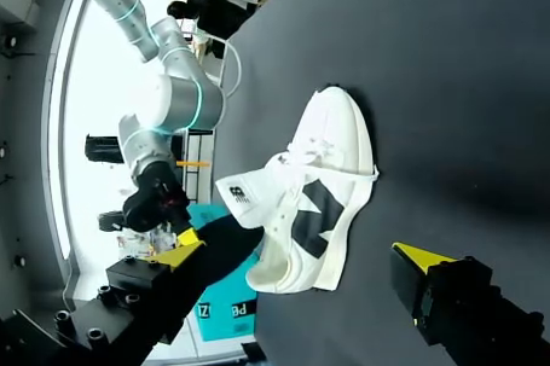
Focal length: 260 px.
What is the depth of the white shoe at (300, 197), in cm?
28.8
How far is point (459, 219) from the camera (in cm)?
19.5
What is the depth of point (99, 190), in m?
2.595
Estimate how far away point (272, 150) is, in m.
0.543
